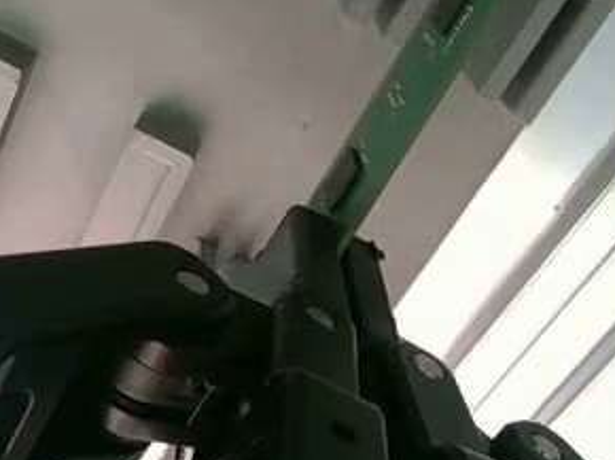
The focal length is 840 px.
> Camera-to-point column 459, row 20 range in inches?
roughly 6.5 inches
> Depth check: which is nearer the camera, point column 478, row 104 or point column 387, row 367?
point column 387, row 367
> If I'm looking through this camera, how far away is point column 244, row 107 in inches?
roughly 8.7 inches
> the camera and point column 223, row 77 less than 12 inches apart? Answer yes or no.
yes
